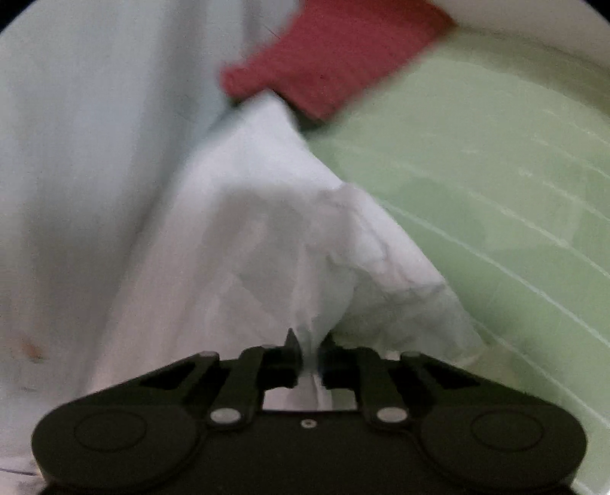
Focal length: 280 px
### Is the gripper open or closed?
Closed, pinching white material

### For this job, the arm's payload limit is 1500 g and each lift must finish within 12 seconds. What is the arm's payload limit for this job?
1500 g

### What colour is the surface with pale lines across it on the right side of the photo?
The surface with pale lines is light green.

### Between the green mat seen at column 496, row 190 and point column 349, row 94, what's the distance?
18.2 cm

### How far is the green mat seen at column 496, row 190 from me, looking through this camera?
17.4 cm

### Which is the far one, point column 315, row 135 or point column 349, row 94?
Point column 315, row 135

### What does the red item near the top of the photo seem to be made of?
Textured fabric

